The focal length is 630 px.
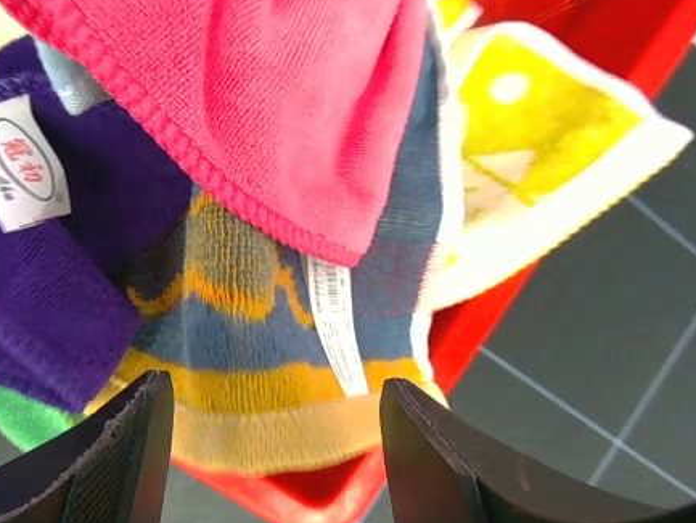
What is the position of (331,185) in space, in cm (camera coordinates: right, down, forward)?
(-0.5, -2.0, 17.4)

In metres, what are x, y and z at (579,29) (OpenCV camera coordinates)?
(0.106, -0.106, 0.310)

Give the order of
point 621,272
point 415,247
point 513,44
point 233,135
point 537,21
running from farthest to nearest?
point 621,272
point 537,21
point 513,44
point 415,247
point 233,135

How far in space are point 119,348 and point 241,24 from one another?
9.0cm

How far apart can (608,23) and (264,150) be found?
0.203m

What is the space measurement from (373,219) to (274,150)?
44 mm

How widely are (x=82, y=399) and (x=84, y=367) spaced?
1.0 centimetres

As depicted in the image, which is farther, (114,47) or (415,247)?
(415,247)

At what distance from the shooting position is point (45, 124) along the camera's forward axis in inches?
6.44

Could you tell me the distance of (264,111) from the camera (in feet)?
0.502

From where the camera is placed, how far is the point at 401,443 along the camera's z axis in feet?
0.408

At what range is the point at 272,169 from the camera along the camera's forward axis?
158 millimetres

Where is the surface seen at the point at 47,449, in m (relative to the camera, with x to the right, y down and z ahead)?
(-0.046, 0.029, 0.091)

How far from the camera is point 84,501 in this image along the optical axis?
0.079m

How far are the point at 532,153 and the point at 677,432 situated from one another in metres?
0.208

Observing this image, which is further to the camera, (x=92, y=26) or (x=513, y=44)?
(x=513, y=44)

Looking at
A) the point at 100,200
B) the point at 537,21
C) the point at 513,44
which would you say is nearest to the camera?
the point at 100,200

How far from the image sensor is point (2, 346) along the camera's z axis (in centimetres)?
15.8

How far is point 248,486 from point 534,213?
0.140 meters

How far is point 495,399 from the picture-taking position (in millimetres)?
328

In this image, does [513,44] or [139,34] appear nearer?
[139,34]

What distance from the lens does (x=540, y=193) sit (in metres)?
0.236

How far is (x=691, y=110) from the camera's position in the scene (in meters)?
0.350
